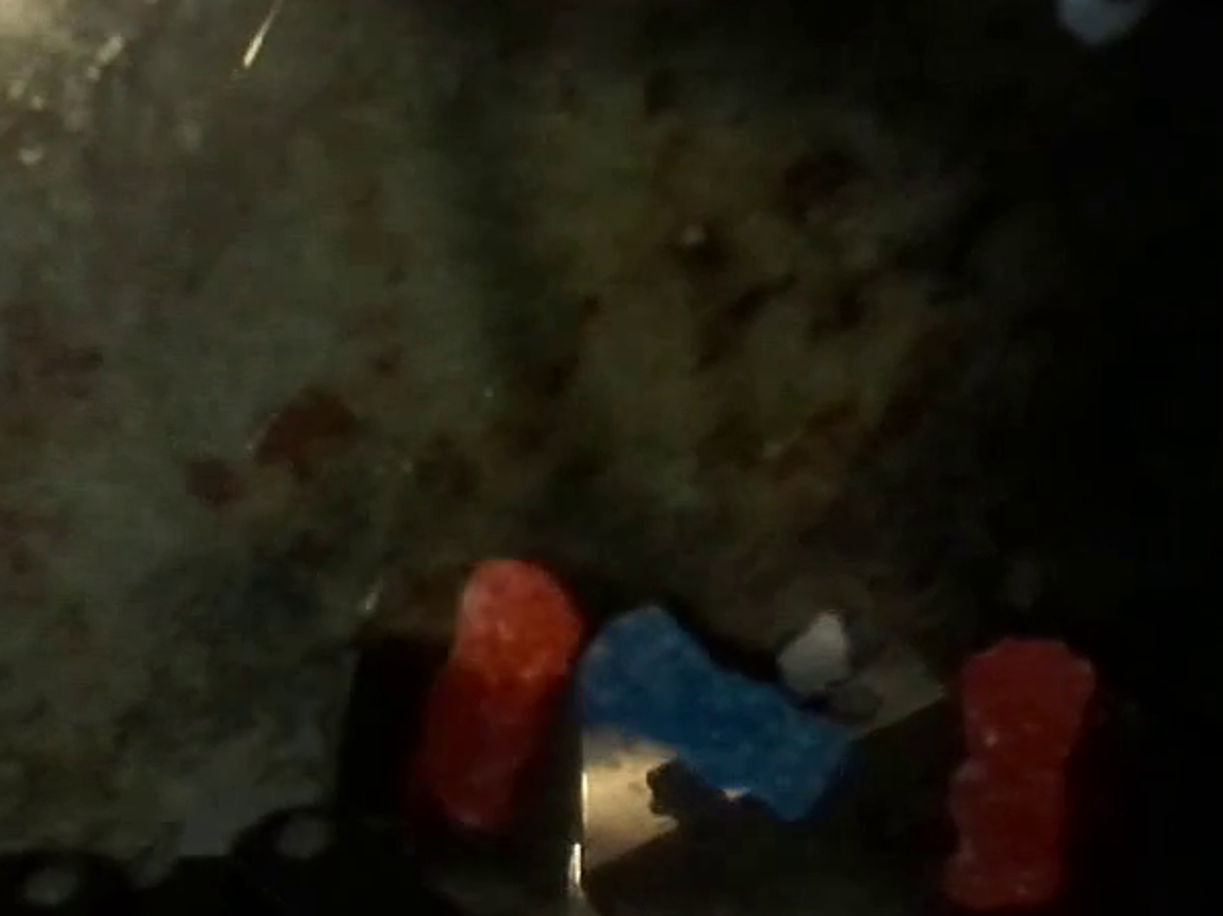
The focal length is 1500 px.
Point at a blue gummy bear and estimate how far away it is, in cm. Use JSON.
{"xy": [725, 722], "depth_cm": 16.1}
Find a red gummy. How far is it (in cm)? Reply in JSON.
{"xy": [497, 692], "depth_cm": 16.0}
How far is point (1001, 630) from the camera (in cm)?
15.8
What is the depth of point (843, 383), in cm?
14.9
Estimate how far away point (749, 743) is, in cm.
16.2
